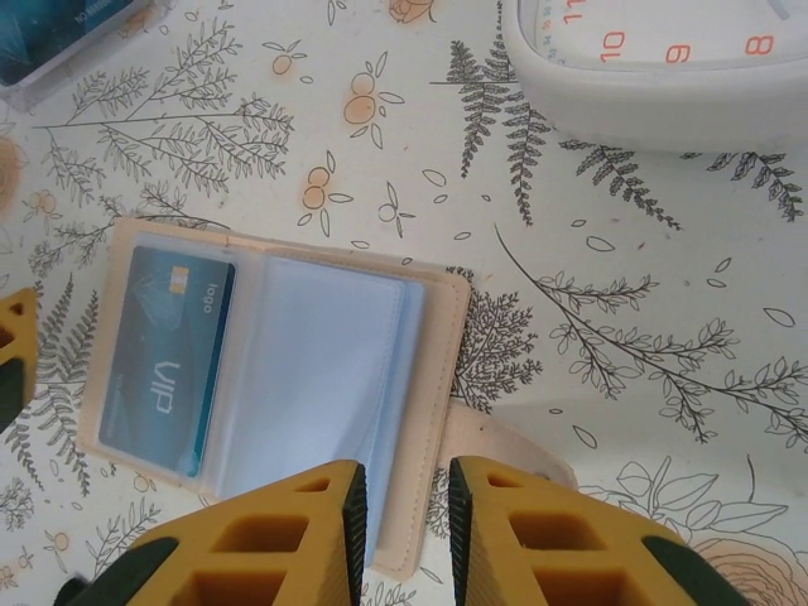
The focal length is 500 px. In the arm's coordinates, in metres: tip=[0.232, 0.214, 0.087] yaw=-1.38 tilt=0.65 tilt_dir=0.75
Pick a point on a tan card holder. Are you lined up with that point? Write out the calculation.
Tan card holder: pixel (436, 379)
Spot straight below the gripper: (493, 423)
Offset right in the image: about -0.019 m
Offset up in the image: about 0.015 m
Image right, in the arm's axes = (cos(yaw), sin(yaw)) = (cos(-1.38), sin(-1.38)) = (0.190, -0.982)
Image up, in the arm's axes = (-sin(yaw), cos(yaw)) = (0.982, 0.190)
Move = offset right * image right + offset up * image up = -0.019 * (0.190, -0.982) + 0.015 * (0.982, 0.190) = (0.011, 0.022) m
Target = tip + move = (0.232, 0.214) + (0.011, 0.022) = (0.243, 0.236) m
Distance to move = sqrt(0.011^2 + 0.022^2) = 0.025 m
Lined up (within 0.02 m)? 0.025 >= 0.02, so no
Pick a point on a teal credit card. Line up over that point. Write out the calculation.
Teal credit card: pixel (164, 360)
Spot straight below the gripper: (493, 423)
Offset right in the image: about -0.136 m
Offset up in the image: about 0.020 m
Image right, in the arm's axes = (cos(yaw), sin(yaw)) = (cos(-1.38), sin(-1.38)) = (0.190, -0.982)
Image up, in the arm's axes = (-sin(yaw), cos(yaw)) = (0.982, 0.190)
Move = offset right * image right + offset up * image up = -0.136 * (0.190, -0.982) + 0.020 * (0.982, 0.190) = (-0.006, 0.137) m
Target = tip + move = (0.232, 0.214) + (-0.006, 0.137) = (0.226, 0.351) m
Distance to move = sqrt((-0.006)^2 + 0.137^2) = 0.137 m
Lined up before the move (within 0.02 m)? 0.137 >= 0.02, so no
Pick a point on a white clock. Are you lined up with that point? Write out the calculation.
White clock: pixel (658, 63)
Spot straight below the gripper: (493, 423)
Offset right in the image: about 0.050 m
Offset up in the image: about 0.094 m
Image right, in the arm's axes = (cos(yaw), sin(yaw)) = (cos(-1.38), sin(-1.38)) = (0.190, -0.982)
Image up, in the arm's axes = (-sin(yaw), cos(yaw)) = (0.982, 0.190)
Move = offset right * image right + offset up * image up = 0.050 * (0.190, -0.982) + 0.094 * (0.982, 0.190) = (0.102, -0.031) m
Target = tip + move = (0.232, 0.214) + (0.102, -0.031) = (0.334, 0.183) m
Distance to move = sqrt(0.102^2 + (-0.031)^2) = 0.107 m
Lined up (within 0.02 m)? 0.107 >= 0.02, so no
